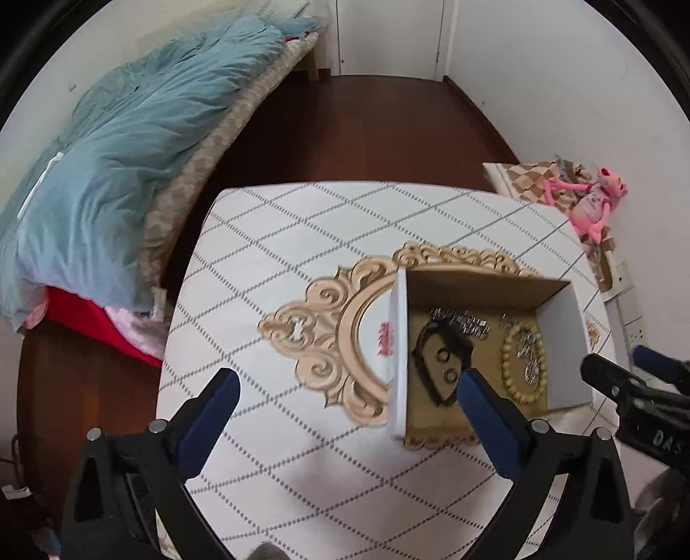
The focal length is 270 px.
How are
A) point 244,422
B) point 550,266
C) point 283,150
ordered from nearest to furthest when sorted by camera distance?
point 244,422, point 550,266, point 283,150

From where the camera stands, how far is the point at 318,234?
0.979 ft

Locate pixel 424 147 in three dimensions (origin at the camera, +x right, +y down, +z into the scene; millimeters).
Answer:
(370, -696, 1096)

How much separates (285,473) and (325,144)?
4.120ft

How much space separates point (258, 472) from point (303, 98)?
6.209 ft

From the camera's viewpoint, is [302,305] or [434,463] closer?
[434,463]

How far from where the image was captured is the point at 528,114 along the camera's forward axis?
77.6cm

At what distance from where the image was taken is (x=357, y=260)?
281 mm

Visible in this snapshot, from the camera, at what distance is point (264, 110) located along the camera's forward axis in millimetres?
1333

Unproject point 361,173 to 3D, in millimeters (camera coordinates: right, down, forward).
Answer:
(58, -484, 999)

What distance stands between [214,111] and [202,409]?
1.946 ft

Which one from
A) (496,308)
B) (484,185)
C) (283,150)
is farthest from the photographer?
(283,150)

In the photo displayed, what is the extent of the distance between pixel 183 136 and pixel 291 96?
4.984 feet

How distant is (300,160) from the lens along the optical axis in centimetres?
105.1

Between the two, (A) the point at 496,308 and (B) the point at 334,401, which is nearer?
(B) the point at 334,401

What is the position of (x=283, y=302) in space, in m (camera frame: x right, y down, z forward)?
(-0.063, 0.010, 0.262)

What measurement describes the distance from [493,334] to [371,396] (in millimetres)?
138

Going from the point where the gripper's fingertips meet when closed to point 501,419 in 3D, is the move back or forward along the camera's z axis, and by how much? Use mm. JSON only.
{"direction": "back", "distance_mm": 60}

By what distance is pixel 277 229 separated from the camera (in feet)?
0.998

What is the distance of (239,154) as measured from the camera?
110.0 cm

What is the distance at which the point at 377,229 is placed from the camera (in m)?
0.300

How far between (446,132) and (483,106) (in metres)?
0.391

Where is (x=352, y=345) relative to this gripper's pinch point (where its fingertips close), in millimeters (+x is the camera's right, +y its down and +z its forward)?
(5, 14, 111)

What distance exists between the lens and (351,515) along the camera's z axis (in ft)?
0.556

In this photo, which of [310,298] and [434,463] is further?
[310,298]

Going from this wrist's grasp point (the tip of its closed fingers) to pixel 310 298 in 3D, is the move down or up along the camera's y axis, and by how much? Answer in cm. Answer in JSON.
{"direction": "up", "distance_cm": 2.9}

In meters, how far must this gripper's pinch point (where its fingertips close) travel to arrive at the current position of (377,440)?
0.120
